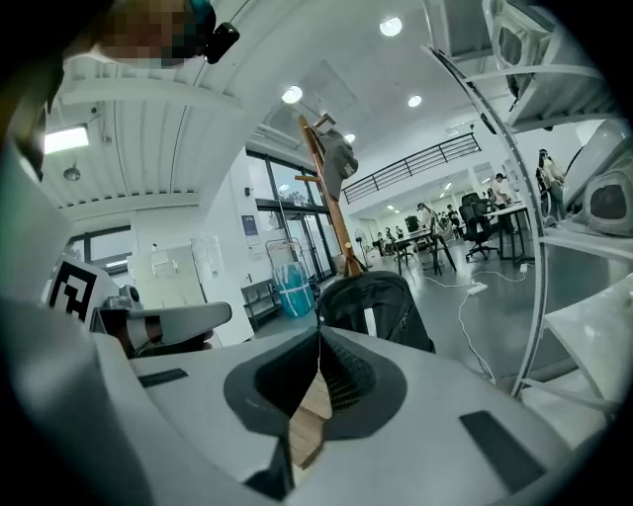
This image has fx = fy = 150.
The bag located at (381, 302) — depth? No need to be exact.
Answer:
About 0.3 metres
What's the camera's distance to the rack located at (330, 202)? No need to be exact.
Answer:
About 0.5 metres
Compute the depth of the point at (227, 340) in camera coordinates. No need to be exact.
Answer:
About 1.8 metres
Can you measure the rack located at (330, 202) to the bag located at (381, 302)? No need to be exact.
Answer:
About 0.3 metres
